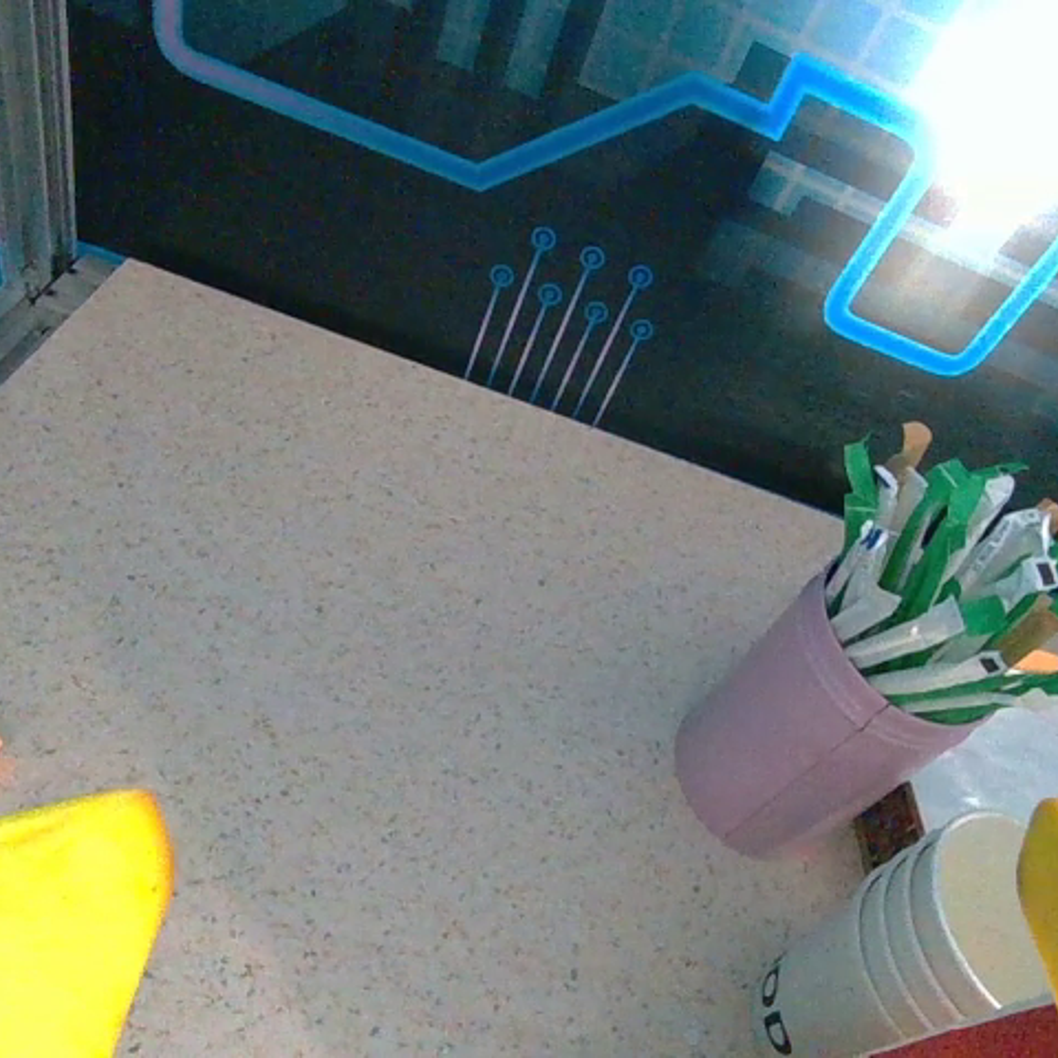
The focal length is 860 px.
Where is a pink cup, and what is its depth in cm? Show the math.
Position in the image: (792, 748)
Edge pixels: (735, 670), (869, 804)
Apparent span = √((869 − 735)² + (804 − 670)²) = 190 px
Real span ≈ 9.3 cm
Distance = focal length × real span / apparent span = 860 × 9.3 / 190 = 42.1 cm
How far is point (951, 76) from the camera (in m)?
0.509
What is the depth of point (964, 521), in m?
0.379
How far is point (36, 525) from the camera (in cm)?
45.4
